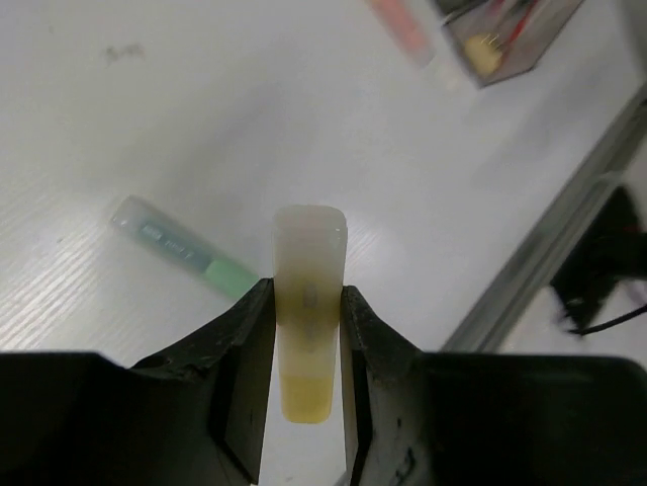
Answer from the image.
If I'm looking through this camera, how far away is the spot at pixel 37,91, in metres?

0.25 m

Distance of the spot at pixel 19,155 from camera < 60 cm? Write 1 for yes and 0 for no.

1

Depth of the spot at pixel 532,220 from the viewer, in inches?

19 in

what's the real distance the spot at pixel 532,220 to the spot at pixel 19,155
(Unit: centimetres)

50 cm

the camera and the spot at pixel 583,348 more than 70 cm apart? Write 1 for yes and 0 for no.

0

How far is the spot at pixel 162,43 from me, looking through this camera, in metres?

0.28 m

